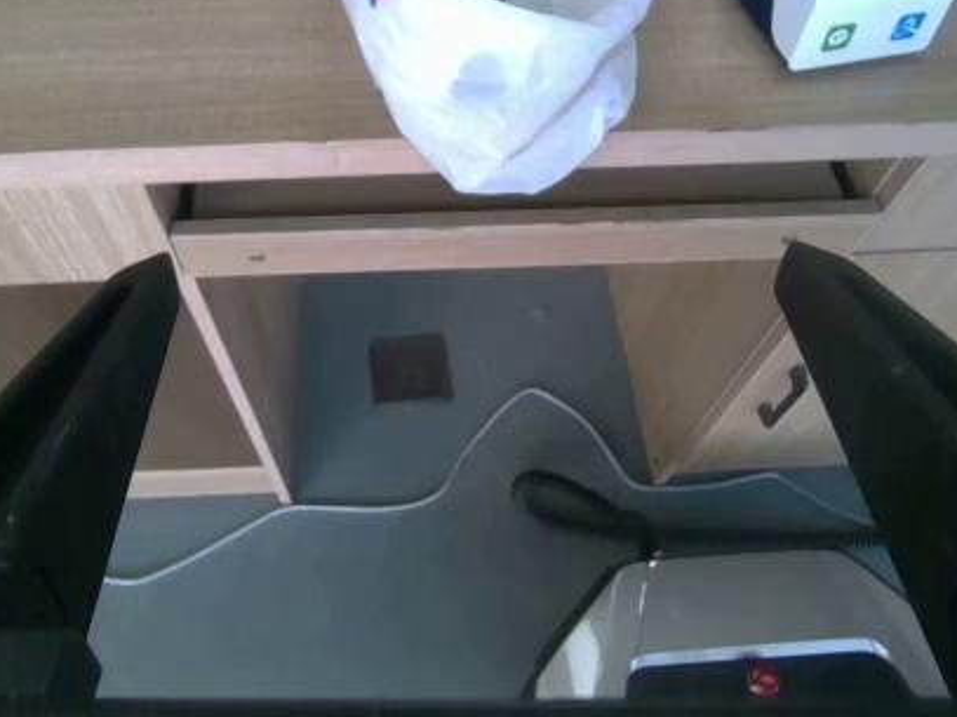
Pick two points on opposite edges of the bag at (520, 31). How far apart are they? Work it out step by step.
Physical size: about 14.9 cm
Edges: (356, 31), (633, 31)
Size in the image = 633 - 356 = 277 px
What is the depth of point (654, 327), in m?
1.03
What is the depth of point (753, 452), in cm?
97.6
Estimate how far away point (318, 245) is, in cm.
55.6
